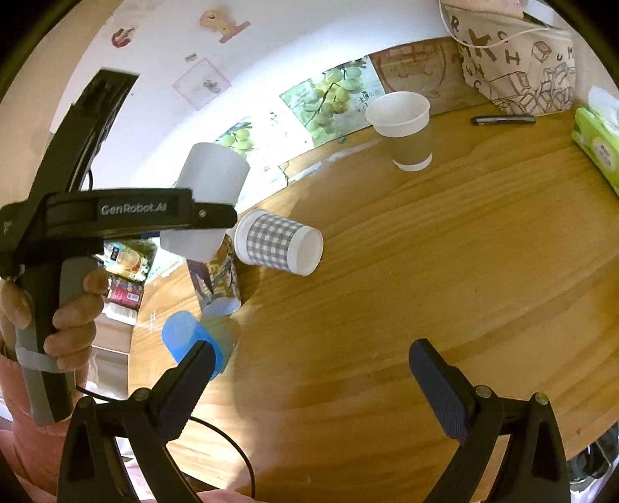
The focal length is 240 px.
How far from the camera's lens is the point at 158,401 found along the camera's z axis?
62 mm

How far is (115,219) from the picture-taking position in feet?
0.25

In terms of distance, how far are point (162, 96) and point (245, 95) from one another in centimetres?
13.9

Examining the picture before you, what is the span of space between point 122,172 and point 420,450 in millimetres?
633

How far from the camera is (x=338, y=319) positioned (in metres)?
0.24

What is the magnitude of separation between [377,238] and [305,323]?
121mm

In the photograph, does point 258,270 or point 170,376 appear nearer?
point 170,376

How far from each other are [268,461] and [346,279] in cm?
23.8

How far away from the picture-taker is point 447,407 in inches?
2.73

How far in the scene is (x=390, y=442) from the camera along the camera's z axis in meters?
0.17

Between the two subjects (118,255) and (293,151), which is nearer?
(293,151)

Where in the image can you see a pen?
[503, 121]

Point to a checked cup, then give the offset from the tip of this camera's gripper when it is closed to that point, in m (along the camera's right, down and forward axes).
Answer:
(277,244), offset (-0.038, -0.066, 0.113)

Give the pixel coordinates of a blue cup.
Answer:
[192,341]

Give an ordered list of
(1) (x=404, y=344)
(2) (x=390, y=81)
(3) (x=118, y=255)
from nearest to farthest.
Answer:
1. (1) (x=404, y=344)
2. (2) (x=390, y=81)
3. (3) (x=118, y=255)

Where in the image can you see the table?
(426, 290)

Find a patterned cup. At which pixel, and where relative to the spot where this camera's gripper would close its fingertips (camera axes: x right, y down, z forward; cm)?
[217,284], offset (-12.0, -2.2, 15.1)

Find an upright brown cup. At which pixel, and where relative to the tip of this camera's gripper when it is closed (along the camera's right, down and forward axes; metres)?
(404, 130), offset (0.090, -0.179, 0.066)

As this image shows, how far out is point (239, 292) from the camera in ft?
1.07

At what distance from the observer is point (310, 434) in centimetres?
20.9

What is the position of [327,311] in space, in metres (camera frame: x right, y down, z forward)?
(0.014, 0.041, 0.252)

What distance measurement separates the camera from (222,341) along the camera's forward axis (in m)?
0.31

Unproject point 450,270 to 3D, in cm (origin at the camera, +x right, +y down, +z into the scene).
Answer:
(13.0, -0.3, 20.0)
